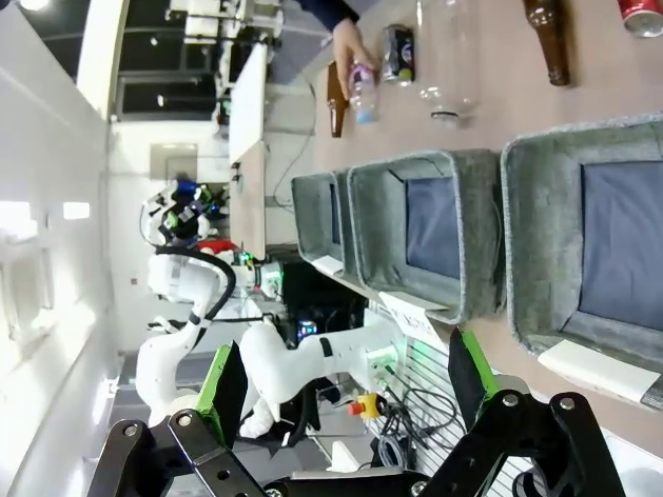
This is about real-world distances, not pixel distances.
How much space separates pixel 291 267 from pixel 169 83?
4.890m

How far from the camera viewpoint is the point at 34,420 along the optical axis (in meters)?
1.990

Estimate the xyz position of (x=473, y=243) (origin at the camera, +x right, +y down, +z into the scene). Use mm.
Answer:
(169, -6, 437)

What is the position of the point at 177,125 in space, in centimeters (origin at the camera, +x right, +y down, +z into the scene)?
(-241.4, -194.0, 551.8)

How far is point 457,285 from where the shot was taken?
0.573m

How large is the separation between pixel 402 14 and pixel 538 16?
1.292 ft

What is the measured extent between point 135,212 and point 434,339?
19.230ft

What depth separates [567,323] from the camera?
0.374 m

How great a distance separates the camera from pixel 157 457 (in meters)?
0.089

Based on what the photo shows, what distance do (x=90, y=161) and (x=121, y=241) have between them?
145.7 cm

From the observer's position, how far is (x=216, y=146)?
5732 millimetres

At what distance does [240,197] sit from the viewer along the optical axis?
2.472 metres

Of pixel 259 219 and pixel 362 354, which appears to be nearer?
pixel 362 354

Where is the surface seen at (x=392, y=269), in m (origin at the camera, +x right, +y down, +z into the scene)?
(0.113, 0.038, 0.705)

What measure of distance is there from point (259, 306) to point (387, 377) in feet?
4.801

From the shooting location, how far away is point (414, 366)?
915 millimetres

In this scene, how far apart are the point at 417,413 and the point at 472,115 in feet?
2.361

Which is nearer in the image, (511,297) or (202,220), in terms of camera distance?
(511,297)

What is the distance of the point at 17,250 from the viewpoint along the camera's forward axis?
2.255 meters

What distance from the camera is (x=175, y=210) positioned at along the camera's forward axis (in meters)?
0.846

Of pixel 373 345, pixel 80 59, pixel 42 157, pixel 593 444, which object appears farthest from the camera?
pixel 80 59

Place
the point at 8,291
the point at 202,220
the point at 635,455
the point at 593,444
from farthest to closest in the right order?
1. the point at 8,291
2. the point at 202,220
3. the point at 635,455
4. the point at 593,444

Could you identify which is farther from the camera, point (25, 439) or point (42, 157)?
point (42, 157)
